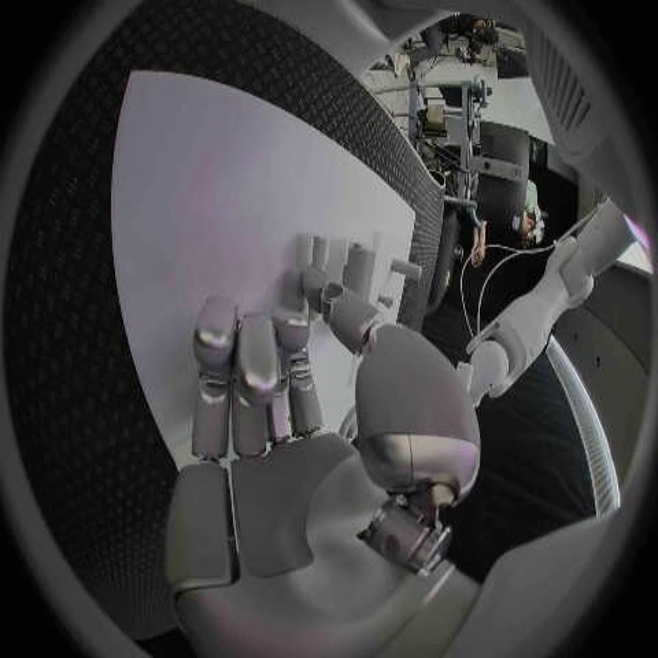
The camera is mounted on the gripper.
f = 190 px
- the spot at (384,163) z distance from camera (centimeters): 18.6
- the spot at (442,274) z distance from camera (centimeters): 114.8
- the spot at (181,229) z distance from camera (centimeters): 7.0
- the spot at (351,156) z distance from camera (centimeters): 14.2
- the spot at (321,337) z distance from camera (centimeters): 18.1
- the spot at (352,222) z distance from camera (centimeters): 16.7
